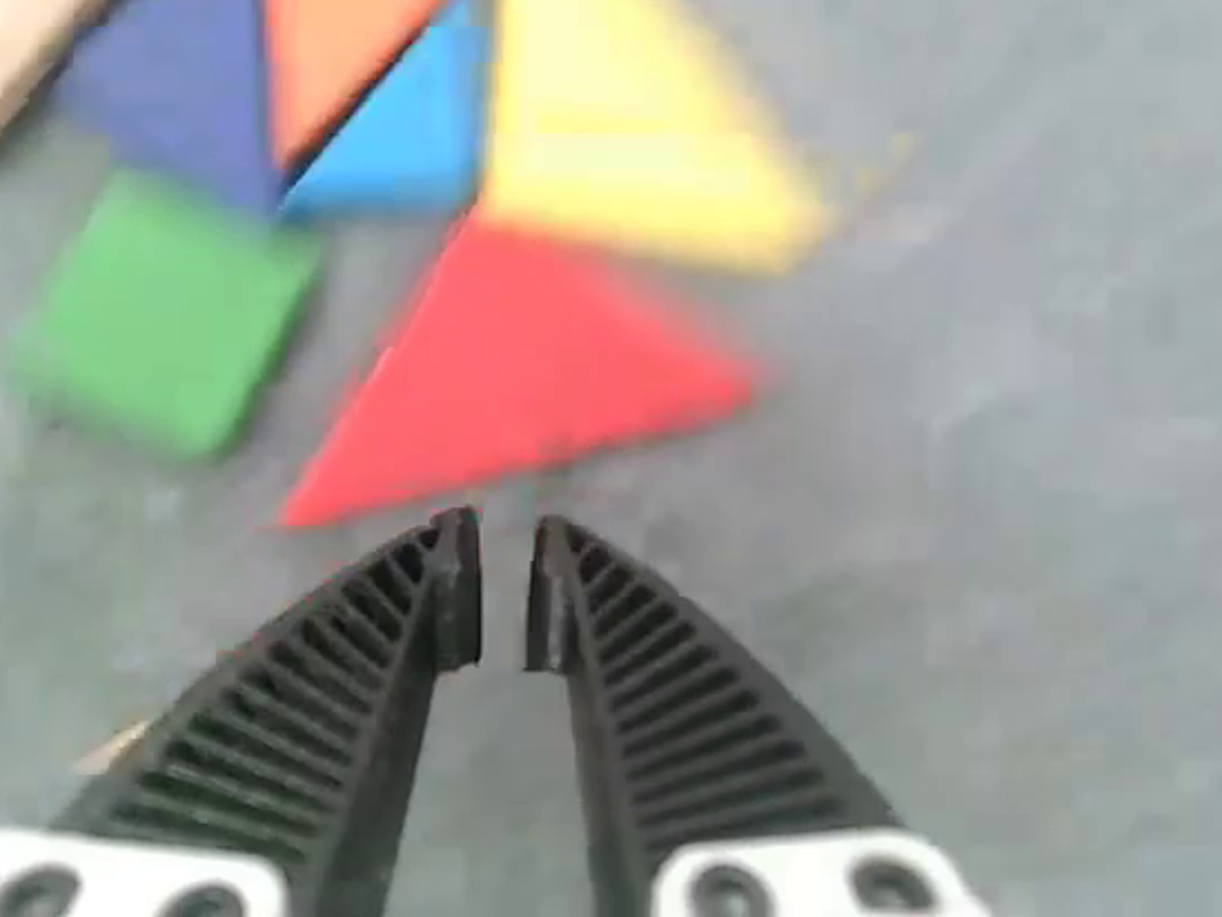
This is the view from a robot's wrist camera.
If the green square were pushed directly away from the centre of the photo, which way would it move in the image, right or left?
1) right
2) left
2
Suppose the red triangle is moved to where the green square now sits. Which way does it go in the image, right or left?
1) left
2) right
1
